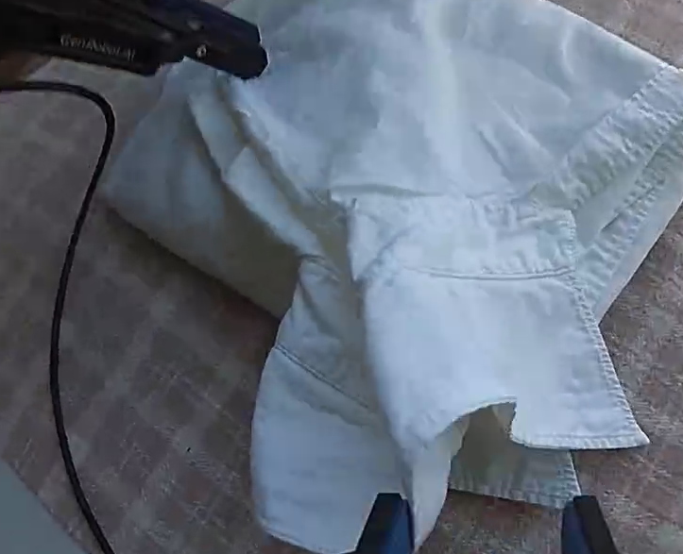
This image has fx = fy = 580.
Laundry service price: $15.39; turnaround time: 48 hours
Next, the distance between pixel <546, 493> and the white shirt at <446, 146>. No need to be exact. About 13 centimeters.
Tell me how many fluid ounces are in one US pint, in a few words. 16 US fluid ounces
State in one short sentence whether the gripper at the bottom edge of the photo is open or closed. The gripper is open.
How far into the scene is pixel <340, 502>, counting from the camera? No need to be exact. About 17 centimeters.
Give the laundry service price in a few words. $15.39
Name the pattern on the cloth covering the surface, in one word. Checked
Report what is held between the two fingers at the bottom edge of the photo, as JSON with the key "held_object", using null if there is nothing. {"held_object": null}
